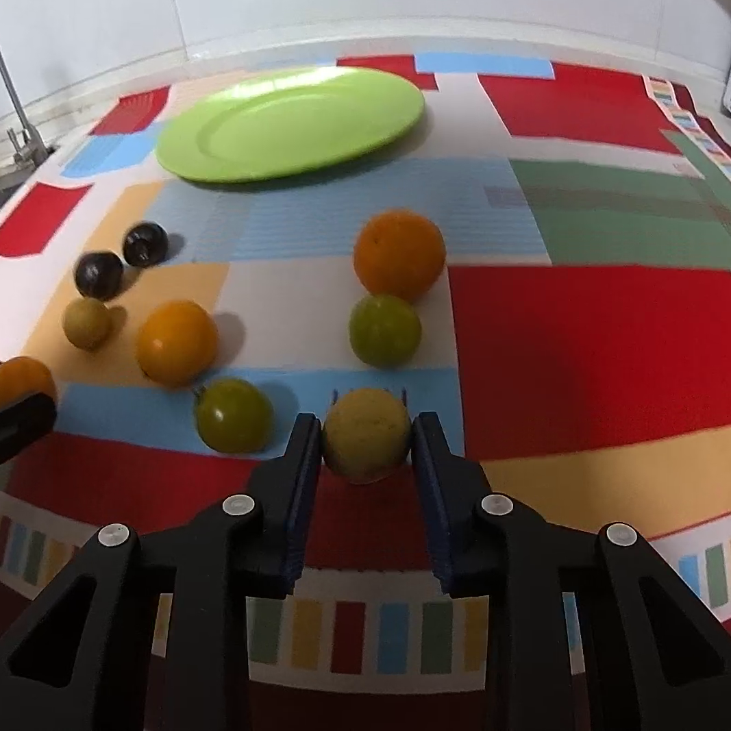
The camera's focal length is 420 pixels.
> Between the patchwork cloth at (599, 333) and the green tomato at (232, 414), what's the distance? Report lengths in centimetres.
15.7 centimetres
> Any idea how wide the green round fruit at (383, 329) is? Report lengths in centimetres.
2.8 centimetres
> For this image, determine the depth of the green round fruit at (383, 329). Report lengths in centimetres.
15.6 centimetres
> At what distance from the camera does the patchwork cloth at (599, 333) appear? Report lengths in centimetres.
17.1 centimetres
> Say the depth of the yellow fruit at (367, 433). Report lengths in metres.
0.110 metres
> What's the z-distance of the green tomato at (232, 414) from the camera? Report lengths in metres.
0.135 metres
